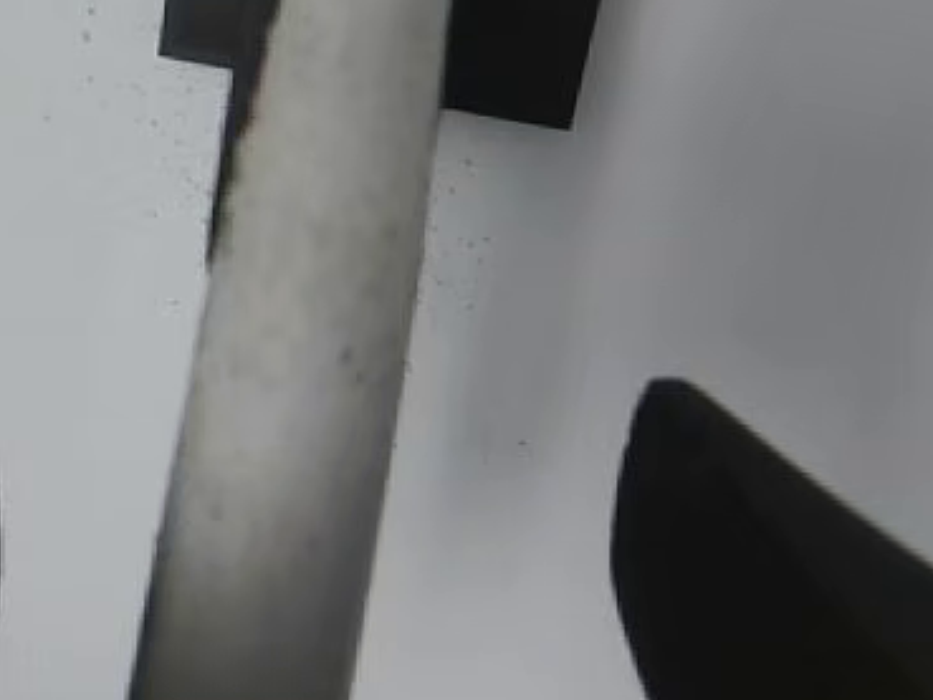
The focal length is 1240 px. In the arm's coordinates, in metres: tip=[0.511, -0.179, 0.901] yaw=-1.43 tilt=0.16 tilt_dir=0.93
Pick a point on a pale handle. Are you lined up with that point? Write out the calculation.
Pale handle: pixel (317, 332)
Where the gripper would land: (309, 491)
Gap right in the image ≈ 0.002 m
Gap up in the image ≈ 0.024 m
Image right, in the arm's axes = (cos(yaw), sin(yaw)) = (cos(-1.43), sin(-1.43)) = (0.140, -0.990)
Image up, in the arm's axes = (-sin(yaw), cos(yaw)) = (0.990, 0.140)
Move = gap right × image right + gap up × image up = 0.002 × (0.140, -0.990) + 0.024 × (0.990, 0.140) = (0.024, 0.001) m
Target = tip + move = (0.511, -0.179) + (0.024, 0.001) = (0.535, -0.178) m
Length of the move = √(0.024² + 0.001²) = 0.024 m
Lined up (within 0.02 m)? 0.024 ≥ 0.02, so no
